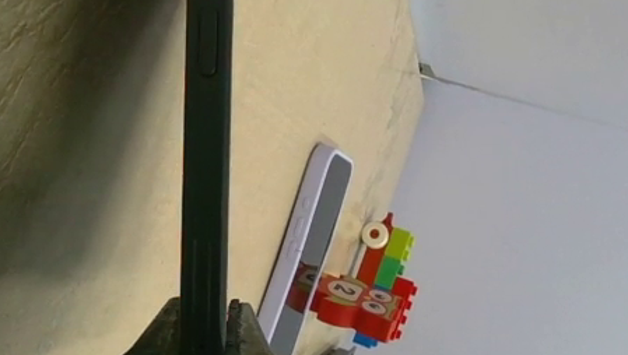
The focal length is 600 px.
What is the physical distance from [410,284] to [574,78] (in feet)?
0.88

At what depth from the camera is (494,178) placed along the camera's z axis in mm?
803

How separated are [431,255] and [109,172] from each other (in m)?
0.69

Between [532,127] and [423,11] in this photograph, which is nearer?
[423,11]

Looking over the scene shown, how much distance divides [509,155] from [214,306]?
0.76 meters

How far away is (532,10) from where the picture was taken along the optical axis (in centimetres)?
52.5

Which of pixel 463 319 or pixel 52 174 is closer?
pixel 52 174

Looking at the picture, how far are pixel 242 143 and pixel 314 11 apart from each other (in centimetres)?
7.5

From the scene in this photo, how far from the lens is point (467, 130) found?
816 mm

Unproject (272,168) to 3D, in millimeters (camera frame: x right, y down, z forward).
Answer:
(-21, -4, 286)

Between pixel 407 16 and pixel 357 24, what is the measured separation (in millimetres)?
158

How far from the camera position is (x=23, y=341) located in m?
0.14

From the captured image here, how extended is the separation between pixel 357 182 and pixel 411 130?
281 mm

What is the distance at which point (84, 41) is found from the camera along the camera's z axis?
0.13 metres

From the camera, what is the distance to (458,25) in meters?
0.61

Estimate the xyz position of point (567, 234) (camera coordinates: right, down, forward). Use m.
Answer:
(0.309, 0.071, 0.779)

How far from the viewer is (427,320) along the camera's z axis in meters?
0.79

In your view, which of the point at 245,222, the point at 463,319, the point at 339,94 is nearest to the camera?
the point at 245,222

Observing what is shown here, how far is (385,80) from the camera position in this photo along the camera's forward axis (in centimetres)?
49.7

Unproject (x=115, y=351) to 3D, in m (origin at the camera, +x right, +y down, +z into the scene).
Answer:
(-0.065, 0.057, 0.188)

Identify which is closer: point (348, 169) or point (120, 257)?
point (120, 257)

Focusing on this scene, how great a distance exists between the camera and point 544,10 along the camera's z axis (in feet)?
1.70

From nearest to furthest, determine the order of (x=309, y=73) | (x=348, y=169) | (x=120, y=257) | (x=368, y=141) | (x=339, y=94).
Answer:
1. (x=120, y=257)
2. (x=309, y=73)
3. (x=339, y=94)
4. (x=348, y=169)
5. (x=368, y=141)
